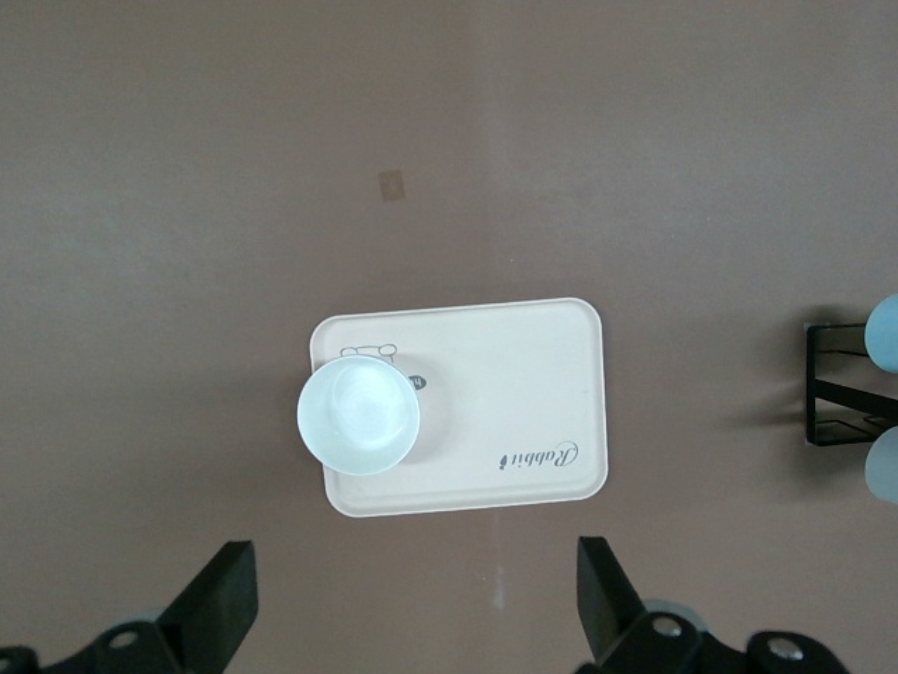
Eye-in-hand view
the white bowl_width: 0.119 m
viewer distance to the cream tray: 0.580 m
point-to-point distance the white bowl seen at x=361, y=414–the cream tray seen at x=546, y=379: 0.199 m
